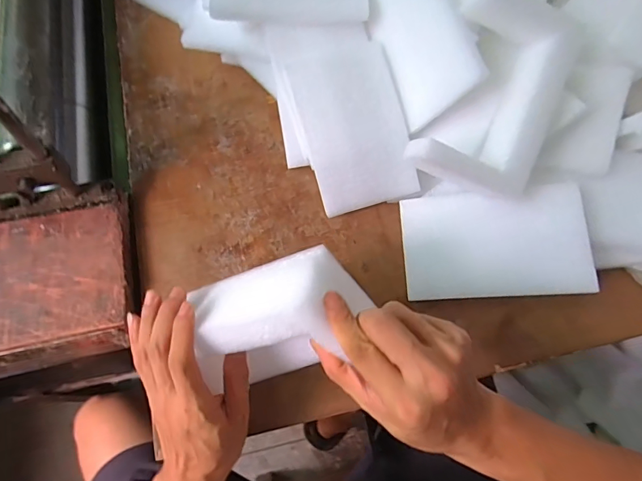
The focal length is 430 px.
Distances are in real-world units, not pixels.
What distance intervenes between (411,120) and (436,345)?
27.9 cm

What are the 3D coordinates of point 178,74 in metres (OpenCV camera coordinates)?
(-0.199, -0.231, 0.575)

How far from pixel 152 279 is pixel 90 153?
20.0cm

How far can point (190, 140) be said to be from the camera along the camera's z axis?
0.535 meters

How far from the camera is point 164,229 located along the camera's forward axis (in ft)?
1.615

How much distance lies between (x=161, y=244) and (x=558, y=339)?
0.442 m

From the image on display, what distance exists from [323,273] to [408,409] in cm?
10.2

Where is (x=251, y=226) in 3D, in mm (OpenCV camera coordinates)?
(-82, -17, 497)

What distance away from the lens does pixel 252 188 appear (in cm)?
51.5

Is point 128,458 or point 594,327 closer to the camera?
point 594,327

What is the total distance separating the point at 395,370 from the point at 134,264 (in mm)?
336

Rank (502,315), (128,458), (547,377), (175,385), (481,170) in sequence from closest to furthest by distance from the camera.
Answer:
(175,385) → (481,170) → (502,315) → (128,458) → (547,377)

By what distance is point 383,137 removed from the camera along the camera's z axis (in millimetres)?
472

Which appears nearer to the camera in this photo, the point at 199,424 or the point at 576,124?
the point at 199,424

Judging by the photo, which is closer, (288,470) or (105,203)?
(105,203)

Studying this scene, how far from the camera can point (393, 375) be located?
0.879ft

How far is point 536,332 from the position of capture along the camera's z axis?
460 millimetres

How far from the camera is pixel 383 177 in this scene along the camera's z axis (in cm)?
48.2

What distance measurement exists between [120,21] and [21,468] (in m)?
1.129

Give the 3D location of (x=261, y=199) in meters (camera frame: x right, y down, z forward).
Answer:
(-0.072, -0.050, 0.510)

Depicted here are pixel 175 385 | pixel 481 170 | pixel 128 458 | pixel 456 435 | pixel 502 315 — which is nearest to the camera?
pixel 456 435

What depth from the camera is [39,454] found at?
1.109m

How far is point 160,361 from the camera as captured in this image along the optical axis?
32.7 cm
